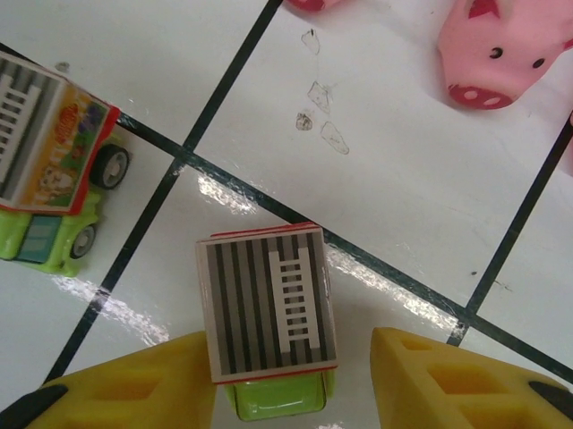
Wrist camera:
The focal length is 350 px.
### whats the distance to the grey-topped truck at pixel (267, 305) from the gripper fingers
approx 29 mm

